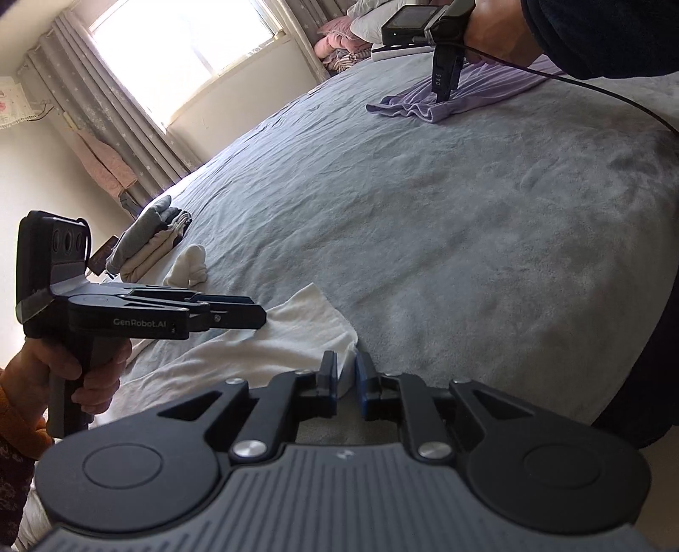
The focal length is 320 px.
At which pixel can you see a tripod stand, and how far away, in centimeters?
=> No tripod stand in view, so I can't say.
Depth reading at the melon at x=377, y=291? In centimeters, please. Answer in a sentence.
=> I can't spot any melon.
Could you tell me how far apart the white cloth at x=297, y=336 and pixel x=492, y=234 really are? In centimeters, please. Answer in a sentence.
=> The actual distance between the white cloth at x=297, y=336 and pixel x=492, y=234 is close to 14.1 centimetres.
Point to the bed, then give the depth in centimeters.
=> x=425, y=191, 26.2 centimetres
